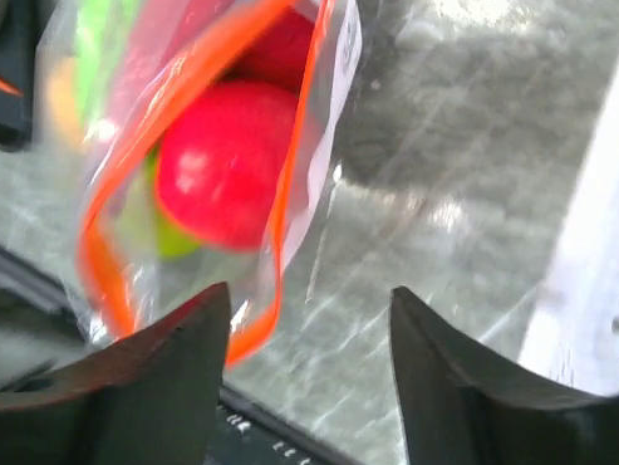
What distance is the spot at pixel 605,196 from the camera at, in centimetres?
15.8 centimetres.
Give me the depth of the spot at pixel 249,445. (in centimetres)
40.6 centimetres.
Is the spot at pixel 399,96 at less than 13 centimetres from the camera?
No.
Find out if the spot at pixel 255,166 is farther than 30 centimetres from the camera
No.
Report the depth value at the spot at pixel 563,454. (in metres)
0.047 metres.
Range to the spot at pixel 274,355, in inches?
14.4 inches.
